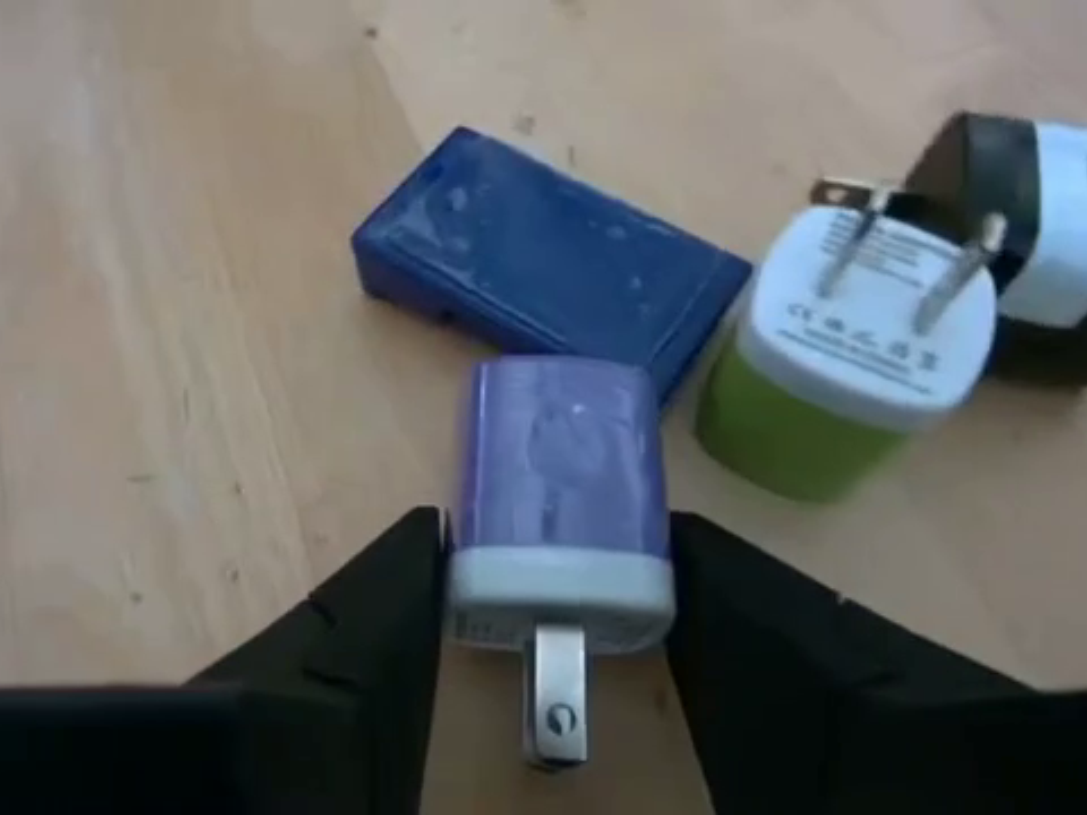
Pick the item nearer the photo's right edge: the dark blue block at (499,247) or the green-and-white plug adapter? the green-and-white plug adapter
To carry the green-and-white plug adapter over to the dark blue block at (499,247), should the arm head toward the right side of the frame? no
